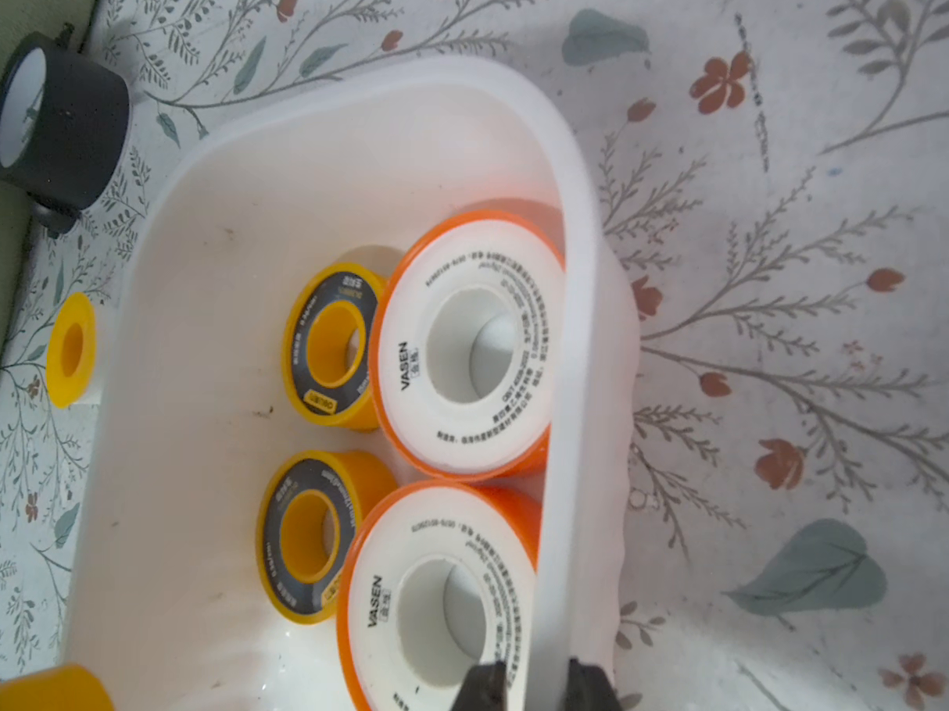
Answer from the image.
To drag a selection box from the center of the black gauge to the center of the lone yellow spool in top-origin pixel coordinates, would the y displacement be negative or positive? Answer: Positive
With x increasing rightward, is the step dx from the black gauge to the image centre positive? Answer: Yes
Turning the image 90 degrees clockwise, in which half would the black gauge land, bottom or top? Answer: Top
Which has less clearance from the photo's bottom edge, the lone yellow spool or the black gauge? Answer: The lone yellow spool
